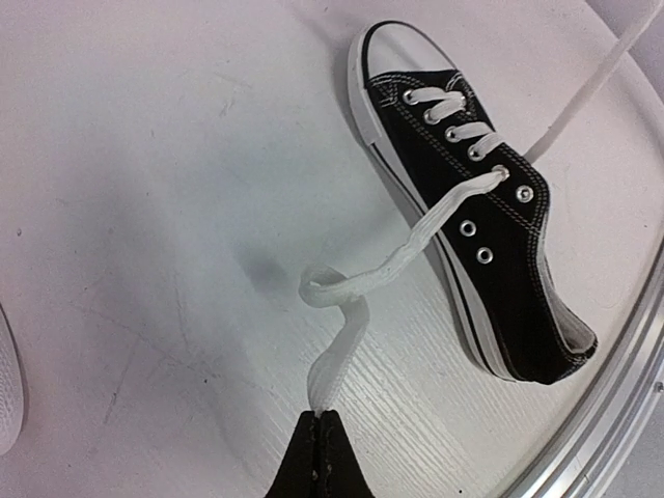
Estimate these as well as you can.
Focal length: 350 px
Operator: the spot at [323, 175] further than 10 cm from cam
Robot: Yes.
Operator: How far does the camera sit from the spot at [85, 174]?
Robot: 18.3 cm from the camera.
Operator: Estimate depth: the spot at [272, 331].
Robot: The depth is 18.4 cm.
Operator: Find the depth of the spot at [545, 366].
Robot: Maybe 15.9 cm.
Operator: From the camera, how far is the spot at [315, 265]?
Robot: Roughly 19.6 cm.
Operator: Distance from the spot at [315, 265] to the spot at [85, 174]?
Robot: My estimate is 15.4 cm.
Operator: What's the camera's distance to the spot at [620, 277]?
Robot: Roughly 24.2 cm.
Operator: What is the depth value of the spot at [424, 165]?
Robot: 18.9 cm.
